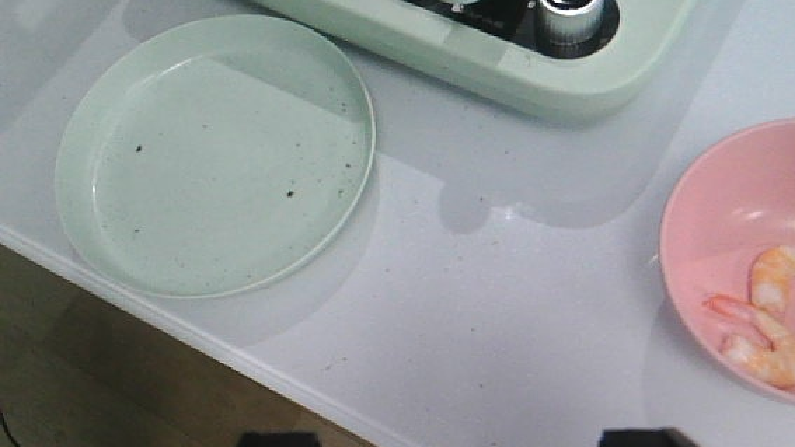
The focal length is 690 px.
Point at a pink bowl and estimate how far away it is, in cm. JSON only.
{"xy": [785, 188], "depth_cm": 33.8}
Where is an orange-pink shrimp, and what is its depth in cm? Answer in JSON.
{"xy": [767, 356], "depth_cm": 31.7}
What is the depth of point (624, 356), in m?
0.348
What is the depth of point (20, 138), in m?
0.438
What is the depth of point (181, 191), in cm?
40.3
